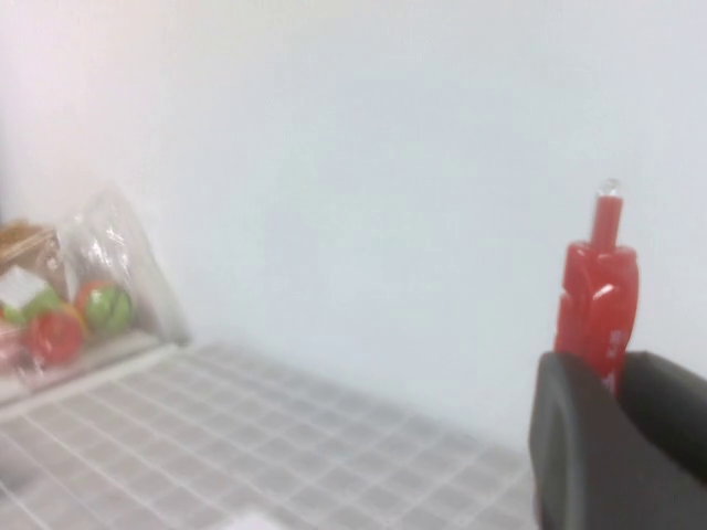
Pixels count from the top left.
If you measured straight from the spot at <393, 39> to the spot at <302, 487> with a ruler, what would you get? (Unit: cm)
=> The spot at <302, 487> lies at a distance from the spot at <393, 39> of about 37.2 centimeters.
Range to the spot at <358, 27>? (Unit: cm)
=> In this image, the depth of the spot at <358, 27> is roughly 55.7 centimeters.
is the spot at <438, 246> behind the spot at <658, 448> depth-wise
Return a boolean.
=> true
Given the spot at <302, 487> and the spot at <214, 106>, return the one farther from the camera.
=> Comparing the spot at <214, 106> and the spot at <302, 487>, the more distant object is the spot at <214, 106>.
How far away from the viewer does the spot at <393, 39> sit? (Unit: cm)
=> The spot at <393, 39> lies at roughly 53.7 centimeters from the camera.
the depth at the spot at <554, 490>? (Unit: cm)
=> The spot at <554, 490> appears at a camera distance of 10.2 centimeters.
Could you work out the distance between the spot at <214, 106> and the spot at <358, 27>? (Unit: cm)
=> The actual distance between the spot at <214, 106> and the spot at <358, 27> is close to 21.6 centimeters.
